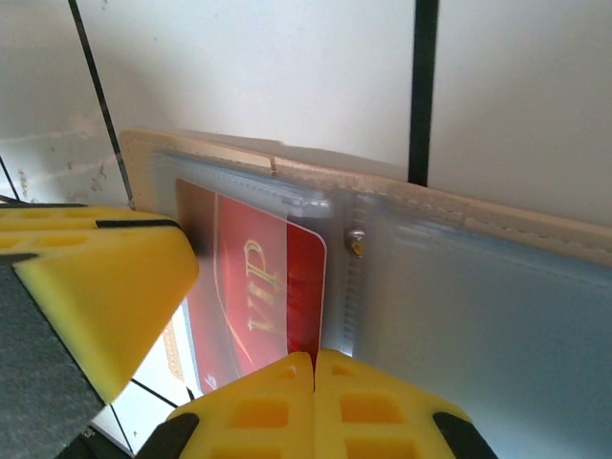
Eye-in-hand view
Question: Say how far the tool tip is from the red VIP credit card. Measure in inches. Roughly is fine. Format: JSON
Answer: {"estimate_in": 1}

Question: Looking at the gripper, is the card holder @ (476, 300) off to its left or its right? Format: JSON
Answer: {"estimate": "right"}

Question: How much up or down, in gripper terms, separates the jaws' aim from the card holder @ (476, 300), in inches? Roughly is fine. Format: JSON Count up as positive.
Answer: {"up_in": 1}

